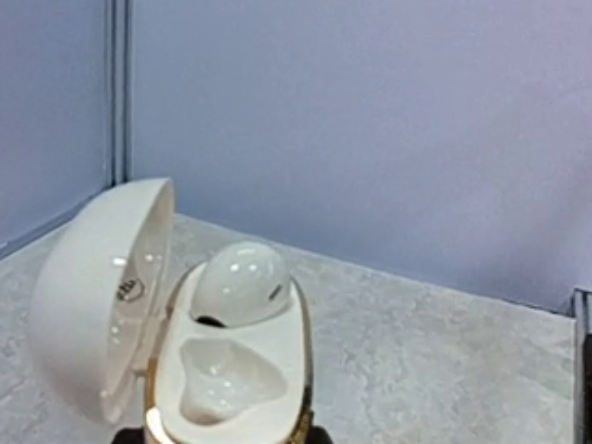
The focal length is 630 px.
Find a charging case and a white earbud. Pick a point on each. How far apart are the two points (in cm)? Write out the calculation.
Charging case: pixel (229, 417), depth ≈ 7.4 cm
White earbud: pixel (245, 287), depth ≈ 9.5 cm
Difference in the image plane ≈ 1.2 cm
Depth difference = 9.5 − 7.4 = 2.1 cm
Straight-line distance = √(difference in the image plane² + depth difference²) = √(1.2² + 2.1²) = 2.4 cm
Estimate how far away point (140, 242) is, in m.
0.094
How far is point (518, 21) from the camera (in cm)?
70.3
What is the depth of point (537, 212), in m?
0.748
